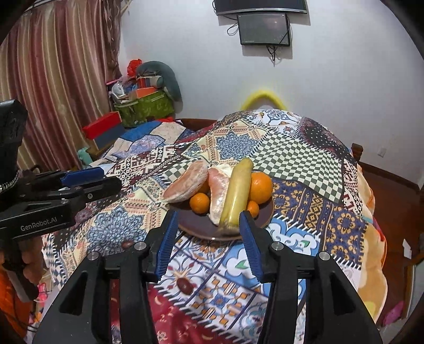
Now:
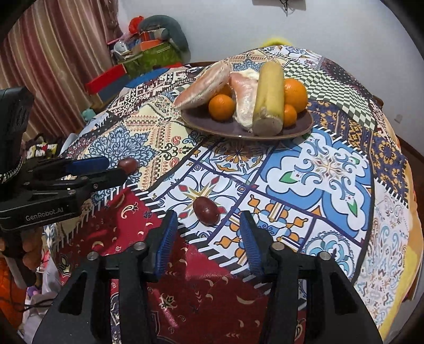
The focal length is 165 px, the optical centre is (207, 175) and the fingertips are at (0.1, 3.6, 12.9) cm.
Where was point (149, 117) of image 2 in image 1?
[143, 201]
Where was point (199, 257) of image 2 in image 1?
[180, 313]
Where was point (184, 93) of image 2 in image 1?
[170, 189]
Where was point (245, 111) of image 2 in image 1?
[217, 210]
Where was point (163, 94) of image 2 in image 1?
[154, 178]
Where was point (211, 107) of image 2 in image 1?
[191, 204]
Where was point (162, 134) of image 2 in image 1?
[154, 220]
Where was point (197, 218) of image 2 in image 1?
[179, 289]
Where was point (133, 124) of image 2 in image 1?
[130, 206]
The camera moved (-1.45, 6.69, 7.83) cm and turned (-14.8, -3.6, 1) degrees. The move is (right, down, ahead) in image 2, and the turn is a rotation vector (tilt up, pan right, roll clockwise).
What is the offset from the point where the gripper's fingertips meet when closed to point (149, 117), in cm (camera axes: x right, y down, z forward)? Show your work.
In image 1: (143, 201)
Lens distortion: too large to triangulate
Estimated depth ~ 24.5 cm
Right of the camera ~ -9.4 cm
Down from the camera ~ -9.5 cm
From the fingertips = (right, down, depth) - fingertips = (-9.4, -9.5, 24.5) - (0.1, 3.6, 12.9) = (-9.5, -13.1, 11.6) cm
Between the fingers? no
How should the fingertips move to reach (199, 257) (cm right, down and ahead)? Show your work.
In image 1: (180, 313)
Lens distortion: too large to triangulate
Estimated depth ~ 11.2 cm
Right of the camera ~ -0.6 cm
Down from the camera ~ 6.2 cm
From the fingertips = (right, down, depth) - fingertips = (-0.6, 6.2, 11.2) - (0.1, 3.6, 12.9) = (-0.7, 2.6, -1.7) cm
Between the fingers? no
